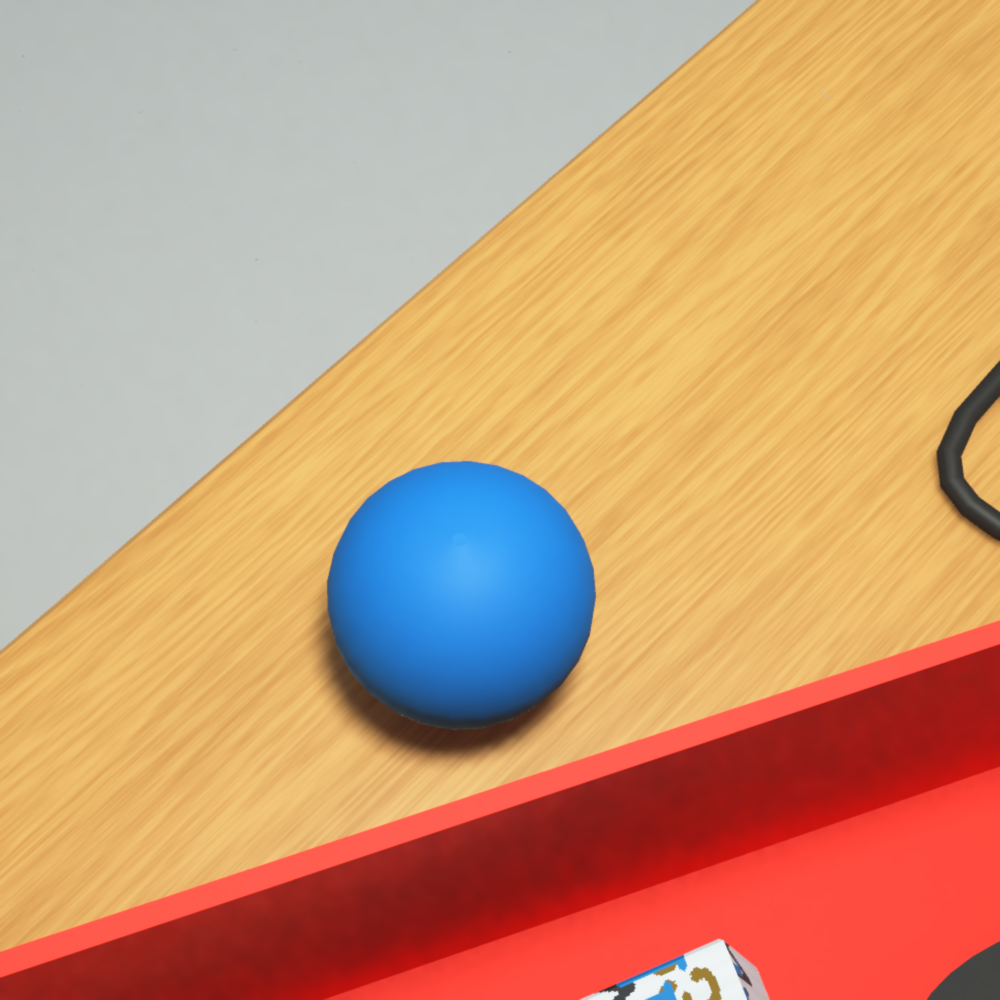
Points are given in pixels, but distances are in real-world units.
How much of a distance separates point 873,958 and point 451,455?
174 mm

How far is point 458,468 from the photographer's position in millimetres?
435

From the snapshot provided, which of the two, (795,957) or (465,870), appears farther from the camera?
(795,957)

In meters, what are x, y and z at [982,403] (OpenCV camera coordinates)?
(0.135, -0.027, 0.502)

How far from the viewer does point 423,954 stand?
0.43 meters

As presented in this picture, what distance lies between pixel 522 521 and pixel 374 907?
0.330 ft

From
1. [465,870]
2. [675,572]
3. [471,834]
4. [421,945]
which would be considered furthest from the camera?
[675,572]

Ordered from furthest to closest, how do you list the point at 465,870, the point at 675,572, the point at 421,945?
the point at 675,572 → the point at 421,945 → the point at 465,870

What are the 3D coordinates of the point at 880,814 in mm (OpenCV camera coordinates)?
(96, 80, 455)

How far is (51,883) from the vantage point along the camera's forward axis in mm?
449

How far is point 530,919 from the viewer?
433 millimetres

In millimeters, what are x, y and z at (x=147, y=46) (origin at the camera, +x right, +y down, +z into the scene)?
(-293, -377, 1495)

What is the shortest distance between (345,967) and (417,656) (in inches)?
2.86

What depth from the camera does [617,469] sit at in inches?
19.67

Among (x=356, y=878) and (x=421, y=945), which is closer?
(x=356, y=878)

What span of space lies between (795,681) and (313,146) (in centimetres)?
106.0

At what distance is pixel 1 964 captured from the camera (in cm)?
32.3

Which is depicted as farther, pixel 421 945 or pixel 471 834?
pixel 421 945

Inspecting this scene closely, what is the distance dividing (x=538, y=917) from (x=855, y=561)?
13.3 centimetres

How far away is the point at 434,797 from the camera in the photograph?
45.9cm

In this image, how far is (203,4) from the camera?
1.51 metres

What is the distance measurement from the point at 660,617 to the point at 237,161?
104.3cm

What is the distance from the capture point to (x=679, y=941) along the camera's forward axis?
0.44m
